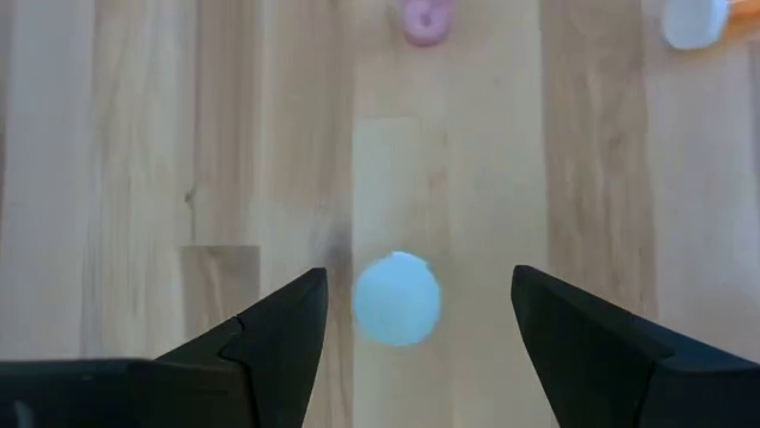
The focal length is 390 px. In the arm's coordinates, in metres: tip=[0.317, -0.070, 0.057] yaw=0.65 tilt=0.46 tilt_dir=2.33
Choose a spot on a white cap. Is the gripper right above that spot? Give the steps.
White cap: at (695, 18)
Going straight down, the gripper lands at: (419, 284)
Gap right in the image: about 0.119 m
Gap up in the image: about 0.109 m
Image right, in the arm's axes = (cos(yaw), sin(yaw)) = (cos(0.65), sin(0.65)) = (0.796, 0.605)
Image up, in the arm's axes = (-sin(yaw), cos(yaw)) = (-0.605, 0.796)
Move = gap right * image right + gap up * image up = 0.119 * (0.796, 0.605) + 0.109 * (-0.605, 0.796) = (0.029, 0.159) m
New position = tip + move = (0.317, -0.070) + (0.029, 0.159) = (0.346, 0.089) m
Length of the move = sqrt(0.029^2 + 0.159^2) = 0.162 m
Lined up (within 0.02 m)? 0.162 >= 0.02, so no
